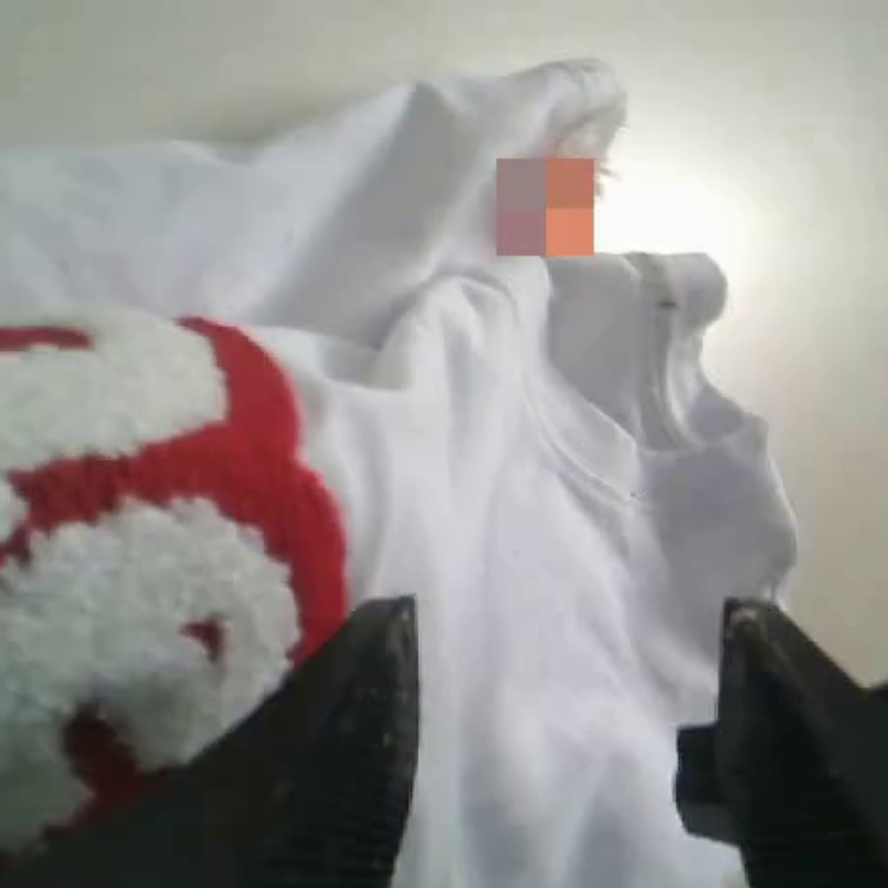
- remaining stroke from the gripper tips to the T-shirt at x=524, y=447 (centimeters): 11.1
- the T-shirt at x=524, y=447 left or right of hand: left
